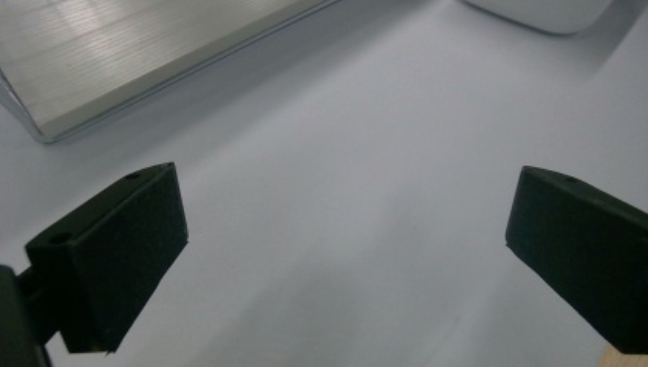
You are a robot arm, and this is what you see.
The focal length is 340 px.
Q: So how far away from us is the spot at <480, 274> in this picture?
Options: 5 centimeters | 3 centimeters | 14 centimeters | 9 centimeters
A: 14 centimeters
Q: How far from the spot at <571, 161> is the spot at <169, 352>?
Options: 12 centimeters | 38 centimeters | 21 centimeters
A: 21 centimeters
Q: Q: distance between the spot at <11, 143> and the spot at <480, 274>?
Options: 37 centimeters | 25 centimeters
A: 25 centimeters
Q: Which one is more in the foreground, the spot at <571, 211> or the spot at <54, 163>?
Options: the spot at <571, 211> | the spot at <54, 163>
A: the spot at <571, 211>
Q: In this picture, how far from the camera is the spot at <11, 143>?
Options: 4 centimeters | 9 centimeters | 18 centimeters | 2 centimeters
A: 18 centimeters
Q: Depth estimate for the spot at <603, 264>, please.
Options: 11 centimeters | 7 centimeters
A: 7 centimeters
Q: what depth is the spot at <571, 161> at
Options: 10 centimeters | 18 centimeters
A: 18 centimeters
